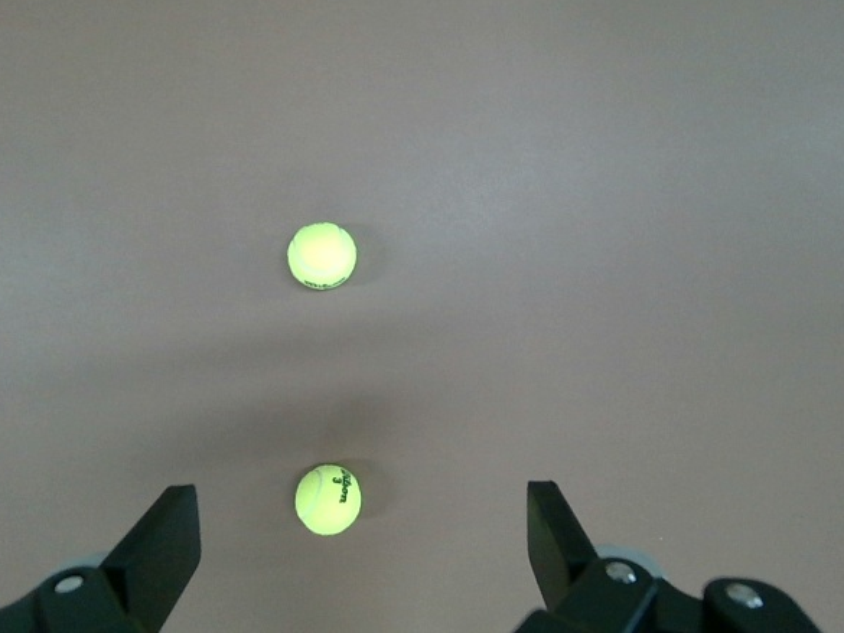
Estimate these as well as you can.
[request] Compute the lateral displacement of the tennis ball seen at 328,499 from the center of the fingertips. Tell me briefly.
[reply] Taken left-right from the claw, the tennis ball seen at 328,499 is located 0.057 meters left.
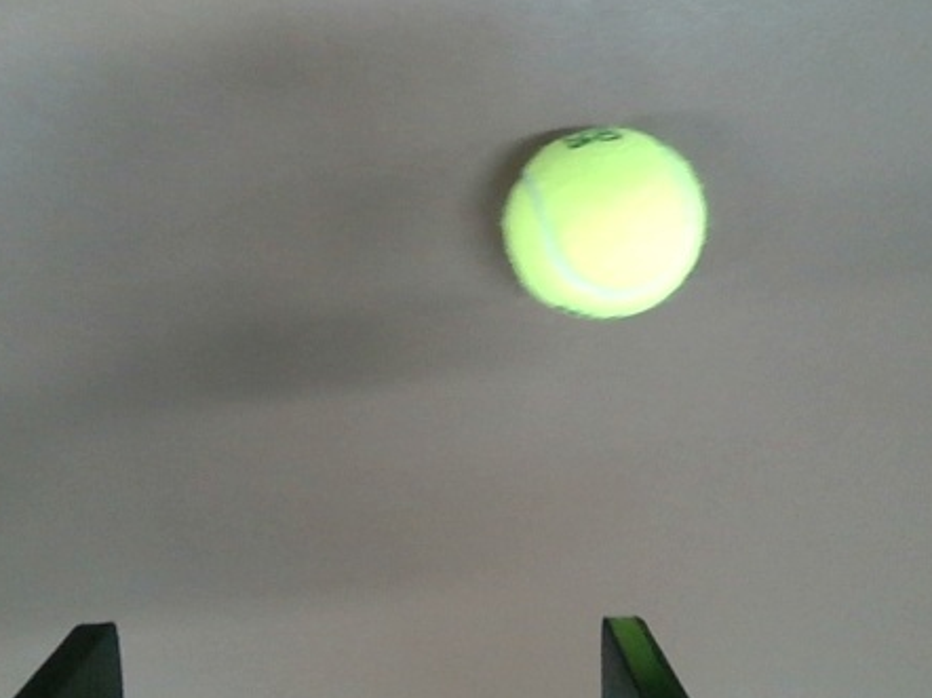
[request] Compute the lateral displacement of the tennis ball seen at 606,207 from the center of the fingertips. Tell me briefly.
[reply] Taken left-right from the claw, the tennis ball seen at 606,207 is located 0.074 meters right.
